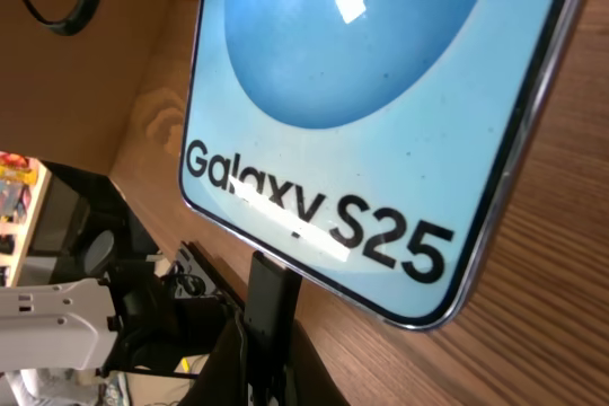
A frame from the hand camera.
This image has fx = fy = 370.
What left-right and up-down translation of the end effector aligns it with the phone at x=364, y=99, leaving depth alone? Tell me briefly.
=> Correction is 0.6 inches to the right and 2.4 inches up.
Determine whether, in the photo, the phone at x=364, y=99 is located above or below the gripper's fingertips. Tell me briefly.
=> In the photo, the phone at x=364, y=99 is above the gripper's fingertips.
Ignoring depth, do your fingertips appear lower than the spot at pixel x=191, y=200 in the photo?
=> Yes.
